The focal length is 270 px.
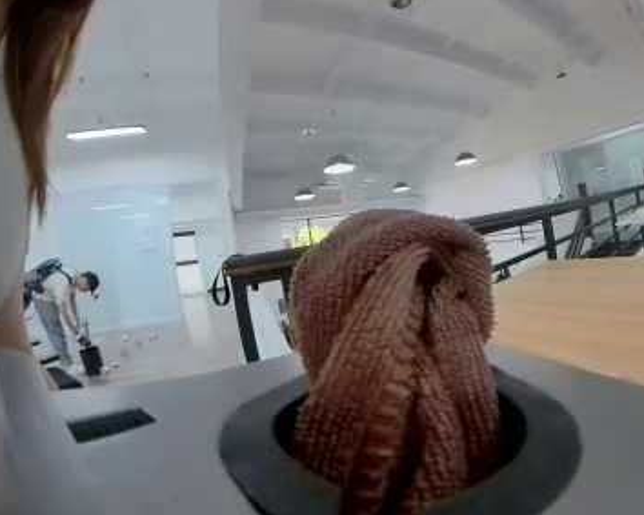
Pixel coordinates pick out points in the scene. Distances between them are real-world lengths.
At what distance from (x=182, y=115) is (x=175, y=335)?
3214mm

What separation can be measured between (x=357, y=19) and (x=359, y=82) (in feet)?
4.854

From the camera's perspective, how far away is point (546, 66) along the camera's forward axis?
310.0 cm

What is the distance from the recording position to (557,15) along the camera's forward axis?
1.859 metres

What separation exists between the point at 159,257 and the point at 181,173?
1.614 m

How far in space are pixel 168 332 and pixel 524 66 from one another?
7448 mm

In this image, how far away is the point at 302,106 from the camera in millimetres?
4666

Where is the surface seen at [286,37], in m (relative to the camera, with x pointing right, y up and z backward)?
(-0.652, 2.824, -3.010)

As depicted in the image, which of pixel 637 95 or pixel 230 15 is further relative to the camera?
pixel 637 95

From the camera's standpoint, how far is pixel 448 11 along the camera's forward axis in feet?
7.587

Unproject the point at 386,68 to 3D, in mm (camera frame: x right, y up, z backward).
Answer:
(892, 3028, -3671)

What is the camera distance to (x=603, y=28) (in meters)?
1.749

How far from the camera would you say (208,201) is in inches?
230.09

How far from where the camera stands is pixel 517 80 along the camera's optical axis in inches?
145.68

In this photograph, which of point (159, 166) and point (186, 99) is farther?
point (159, 166)

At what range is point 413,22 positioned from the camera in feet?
8.568

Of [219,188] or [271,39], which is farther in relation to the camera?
[219,188]

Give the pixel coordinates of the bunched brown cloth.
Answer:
(397, 333)
